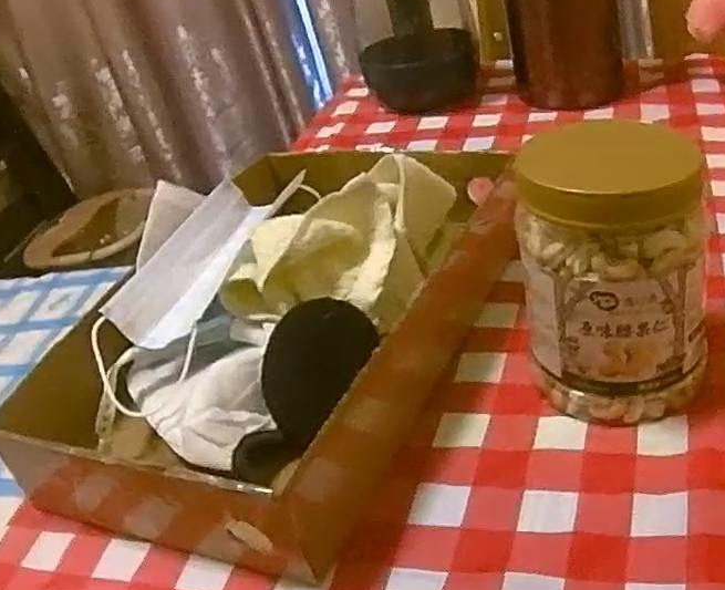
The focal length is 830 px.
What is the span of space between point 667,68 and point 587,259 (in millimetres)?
545

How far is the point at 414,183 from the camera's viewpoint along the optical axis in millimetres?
530

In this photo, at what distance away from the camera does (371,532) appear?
394 millimetres

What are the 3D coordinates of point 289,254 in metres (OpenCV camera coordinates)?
(-0.041, -0.024, 0.469)

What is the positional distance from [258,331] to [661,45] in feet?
2.050

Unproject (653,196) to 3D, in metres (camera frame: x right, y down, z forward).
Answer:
(0.128, -0.048, 0.355)

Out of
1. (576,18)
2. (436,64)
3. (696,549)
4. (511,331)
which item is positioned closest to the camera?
(696,549)

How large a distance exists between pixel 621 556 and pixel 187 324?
0.278 metres

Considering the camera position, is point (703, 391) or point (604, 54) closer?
point (703, 391)

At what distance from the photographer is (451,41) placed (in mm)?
821

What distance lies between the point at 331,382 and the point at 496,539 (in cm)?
12.5

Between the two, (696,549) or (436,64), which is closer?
(696,549)

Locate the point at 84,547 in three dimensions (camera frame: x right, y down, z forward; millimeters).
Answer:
(-157, 136, 429)

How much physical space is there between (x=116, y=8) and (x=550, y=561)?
1.979 meters

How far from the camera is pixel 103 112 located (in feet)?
7.278

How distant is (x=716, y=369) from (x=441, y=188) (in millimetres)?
213

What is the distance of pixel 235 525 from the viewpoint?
0.369m

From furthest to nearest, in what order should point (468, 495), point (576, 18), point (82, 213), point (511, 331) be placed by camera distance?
point (82, 213)
point (576, 18)
point (511, 331)
point (468, 495)

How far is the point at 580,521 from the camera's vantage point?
37.0 cm

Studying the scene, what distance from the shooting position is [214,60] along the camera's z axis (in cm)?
201.5

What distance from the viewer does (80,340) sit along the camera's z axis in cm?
50.2

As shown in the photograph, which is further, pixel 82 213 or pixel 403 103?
pixel 82 213

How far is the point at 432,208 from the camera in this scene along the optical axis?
1.762 ft
